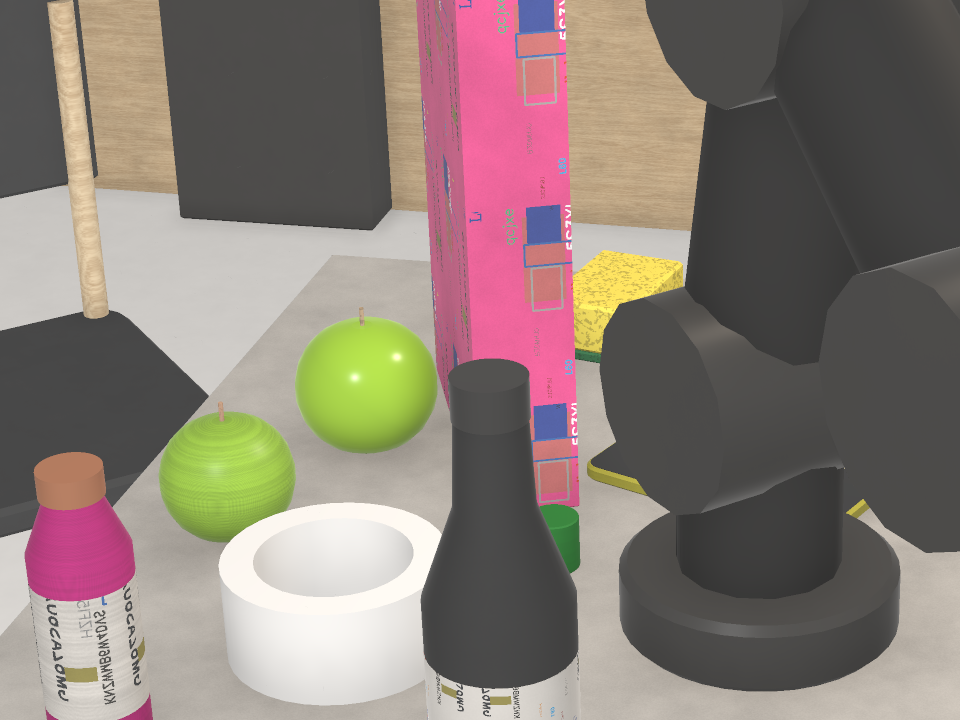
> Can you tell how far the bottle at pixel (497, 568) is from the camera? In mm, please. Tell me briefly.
Roughly 912 millimeters from the viewpoint.
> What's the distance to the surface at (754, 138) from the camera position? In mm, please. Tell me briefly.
It's roughly 1022 millimeters from the lens.
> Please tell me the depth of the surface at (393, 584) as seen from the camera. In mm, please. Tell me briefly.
1134 millimeters.
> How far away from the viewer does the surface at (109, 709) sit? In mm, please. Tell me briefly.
It's 1096 millimeters away.
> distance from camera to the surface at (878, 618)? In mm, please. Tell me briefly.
It's roughly 1132 millimeters from the lens.
